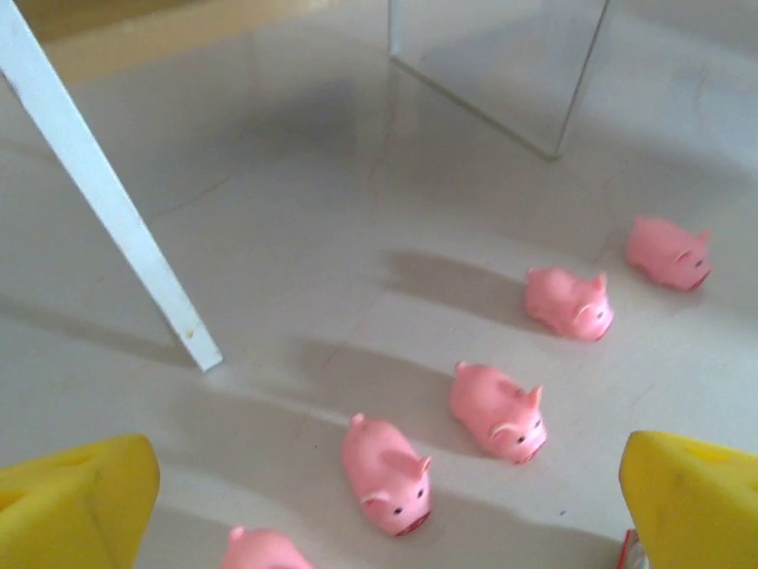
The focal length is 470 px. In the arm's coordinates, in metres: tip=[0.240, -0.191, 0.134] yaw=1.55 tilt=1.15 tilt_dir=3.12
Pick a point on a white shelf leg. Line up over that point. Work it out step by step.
White shelf leg: pixel (27, 70)
Where the gripper would land: (384, 566)
Gap right in the image ≈ -0.095 m
Gap up in the image ≈ 0.088 m
Image right, in the arm's axes = (cos(yaw), sin(yaw)) = (cos(1.55), sin(1.55)) = (0.021, 1.000)
Image up, in the arm's axes = (-sin(yaw), cos(yaw)) = (-1.000, 0.021)
Move = gap right × image right + gap up × image up = -0.095 × (0.021, 1.000) + 0.088 × (-1.000, 0.021) = (-0.090, -0.093) m
Goal = tip + move = (0.240, -0.191) + (-0.090, -0.093) = (0.150, -0.284) m
Distance to move = √((-0.090)² + (-0.093)²) = 0.129 m
Lined up before the move (within 0.02 m)? 0.129 ≥ 0.02, so no
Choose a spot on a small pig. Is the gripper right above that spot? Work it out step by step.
Small pig: pixel (387, 477)
Where the gripper would land: (384, 566)
Gap right in the image ≈ 0.001 m
Gap up in the image ≈ 0.026 m
Image right, in the arm's axes = (cos(yaw), sin(yaw)) = (cos(1.55), sin(1.55)) = (0.021, 1.000)
Image up, in the arm's axes = (-sin(yaw), cos(yaw)) = (-1.000, 0.021)
Move = gap right × image right + gap up × image up = 0.001 × (0.021, 1.000) + 0.026 × (-1.000, 0.021) = (-0.026, 0.002) m
Goal = tip + move = (0.240, -0.191) + (-0.026, 0.002) = (0.214, -0.189) m
Distance to move = √((-0.026)² + 0.002²) = 0.026 m
Lined up (within 0.02 m)? 0.026 ≥ 0.02, so no
